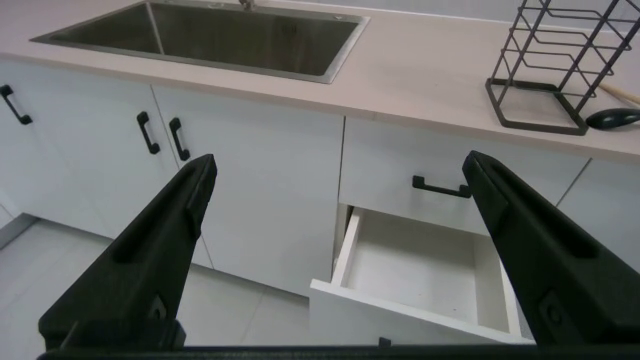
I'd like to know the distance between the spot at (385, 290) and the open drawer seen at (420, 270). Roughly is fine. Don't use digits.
ten centimetres
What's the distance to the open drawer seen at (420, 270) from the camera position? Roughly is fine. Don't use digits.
seventy-seven centimetres
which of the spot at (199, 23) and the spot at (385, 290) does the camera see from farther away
the spot at (199, 23)
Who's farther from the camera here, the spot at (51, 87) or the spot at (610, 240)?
the spot at (51, 87)
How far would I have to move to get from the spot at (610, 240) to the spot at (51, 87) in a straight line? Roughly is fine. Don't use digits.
one hundred thirteen centimetres
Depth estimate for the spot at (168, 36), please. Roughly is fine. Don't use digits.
one hundred centimetres
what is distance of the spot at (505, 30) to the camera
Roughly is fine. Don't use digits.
eighty-five centimetres
